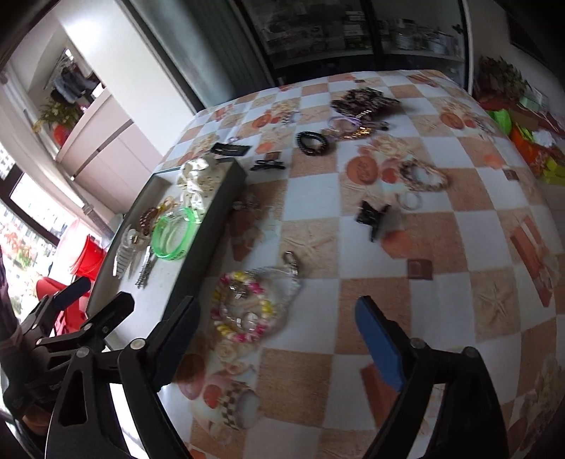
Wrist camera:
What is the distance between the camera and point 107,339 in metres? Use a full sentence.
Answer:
Point 107,339 is at a depth of 0.210 metres.
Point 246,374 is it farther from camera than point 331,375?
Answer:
yes
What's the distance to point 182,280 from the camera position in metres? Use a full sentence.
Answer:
Judging by eye, point 182,280 is 0.204 metres from the camera.
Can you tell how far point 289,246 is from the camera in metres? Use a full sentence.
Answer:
Point 289,246 sits 0.219 metres from the camera.
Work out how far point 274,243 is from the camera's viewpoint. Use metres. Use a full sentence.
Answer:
The camera is separated from point 274,243 by 0.227 metres.
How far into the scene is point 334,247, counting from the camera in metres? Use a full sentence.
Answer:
Measured from the camera, point 334,247 is 0.201 metres away.
